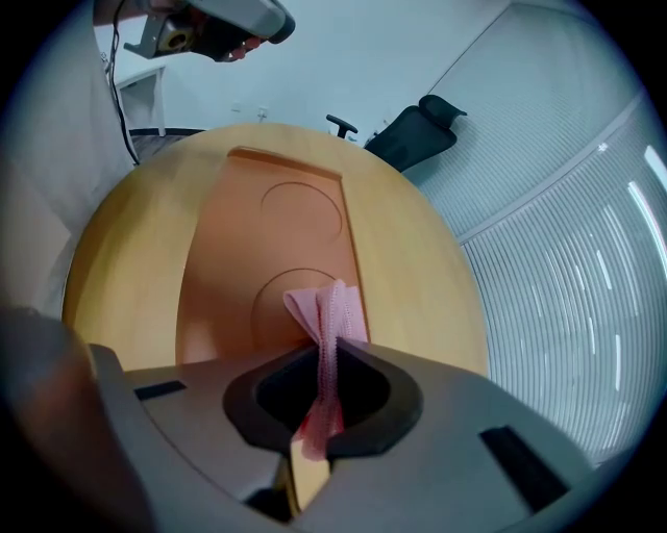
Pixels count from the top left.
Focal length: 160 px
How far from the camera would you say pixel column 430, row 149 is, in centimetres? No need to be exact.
About 67 centimetres from the camera.
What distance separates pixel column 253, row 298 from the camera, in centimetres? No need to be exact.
The camera is 10 centimetres from pixel column 253, row 298.
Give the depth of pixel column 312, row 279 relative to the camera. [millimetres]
Depth: 130 millimetres.
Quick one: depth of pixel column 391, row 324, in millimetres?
The depth is 235 millimetres.
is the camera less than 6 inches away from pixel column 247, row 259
Yep
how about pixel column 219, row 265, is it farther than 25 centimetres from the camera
Nope
